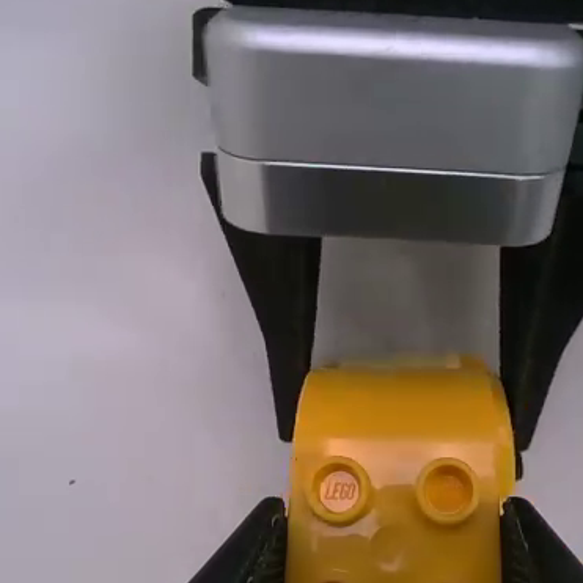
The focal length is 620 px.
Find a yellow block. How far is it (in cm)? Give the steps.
Location: (395, 560)
Edge pixels: (288, 516), (500, 525)
Size in pixels = √((500 - 288)² + (525 - 516)²) = 212 px
Actual size ≈ 3.1 cm
Depth = focal length × actual size / size in pixels = 620 × 3.1 / 212 = 9.1 cm
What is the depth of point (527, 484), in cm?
18.3
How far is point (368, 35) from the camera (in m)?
0.07
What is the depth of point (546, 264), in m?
0.13
